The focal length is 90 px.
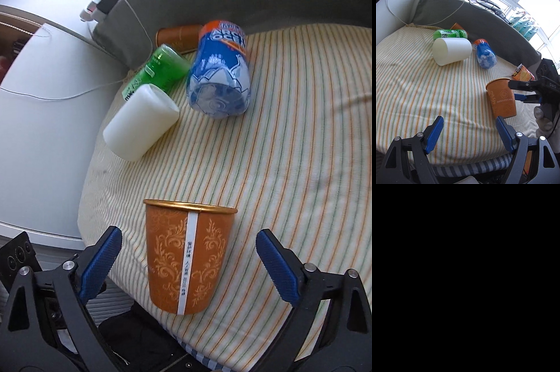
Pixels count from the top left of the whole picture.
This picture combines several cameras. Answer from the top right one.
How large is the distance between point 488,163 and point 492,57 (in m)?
0.312

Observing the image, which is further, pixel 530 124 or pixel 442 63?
pixel 530 124

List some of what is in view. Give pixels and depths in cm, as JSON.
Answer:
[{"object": "orange paper cup", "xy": [501, 97], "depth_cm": 17.1}, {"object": "blue-labelled bottle", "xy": [485, 55], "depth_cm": 25.3}, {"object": "orange snack packet", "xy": [523, 74], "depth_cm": 31.9}, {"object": "striped cushion", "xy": [414, 79], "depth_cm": 16.0}, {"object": "green bottle", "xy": [450, 34], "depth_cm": 23.1}, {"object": "white cup", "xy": [451, 51], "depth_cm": 17.9}]

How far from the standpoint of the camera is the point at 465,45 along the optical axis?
0.209 metres

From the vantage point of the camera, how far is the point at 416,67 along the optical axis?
17.4cm

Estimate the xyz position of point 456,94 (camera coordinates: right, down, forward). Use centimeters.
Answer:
(-2.4, 0.6, 18.7)

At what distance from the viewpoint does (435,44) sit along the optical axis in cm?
18.6

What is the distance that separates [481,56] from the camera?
259 millimetres

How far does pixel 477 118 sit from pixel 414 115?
12.4 cm

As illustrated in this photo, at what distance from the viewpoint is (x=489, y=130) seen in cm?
17.0

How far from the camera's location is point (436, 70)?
0.653ft

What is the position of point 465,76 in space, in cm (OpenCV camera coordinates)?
(-0.5, -4.3, 23.5)

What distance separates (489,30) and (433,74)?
370 millimetres

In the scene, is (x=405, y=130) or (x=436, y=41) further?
(x=436, y=41)

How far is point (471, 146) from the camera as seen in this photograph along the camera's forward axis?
13.9 cm

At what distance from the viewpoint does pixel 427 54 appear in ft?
0.696

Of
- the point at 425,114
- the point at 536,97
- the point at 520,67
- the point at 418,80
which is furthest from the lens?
the point at 520,67

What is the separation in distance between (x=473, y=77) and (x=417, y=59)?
0.162 m
